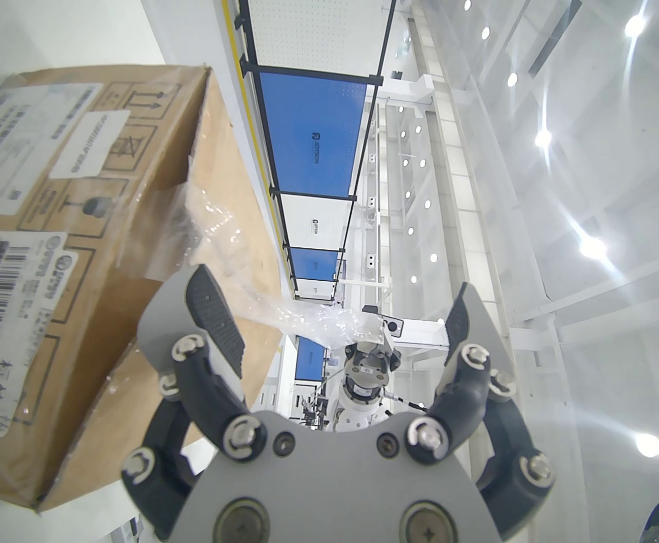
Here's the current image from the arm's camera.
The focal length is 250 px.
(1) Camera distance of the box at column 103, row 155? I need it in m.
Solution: Maybe 0.12 m.
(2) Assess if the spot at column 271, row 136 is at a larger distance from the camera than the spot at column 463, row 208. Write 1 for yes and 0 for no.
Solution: 0
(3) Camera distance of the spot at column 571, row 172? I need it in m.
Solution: About 3.47 m from the camera.
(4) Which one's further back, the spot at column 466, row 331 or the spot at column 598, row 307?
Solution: The spot at column 598, row 307 is the farther one.
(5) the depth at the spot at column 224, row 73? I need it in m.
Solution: Maybe 1.71 m.
